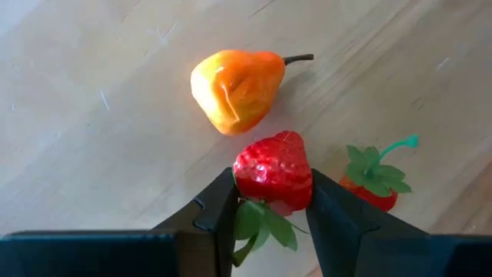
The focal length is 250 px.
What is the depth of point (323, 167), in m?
0.116
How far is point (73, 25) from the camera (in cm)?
10.2
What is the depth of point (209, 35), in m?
0.106
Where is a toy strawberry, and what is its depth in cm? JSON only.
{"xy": [371, 179], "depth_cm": 10.6}
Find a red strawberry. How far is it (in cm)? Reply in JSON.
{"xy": [272, 169], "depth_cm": 8.8}
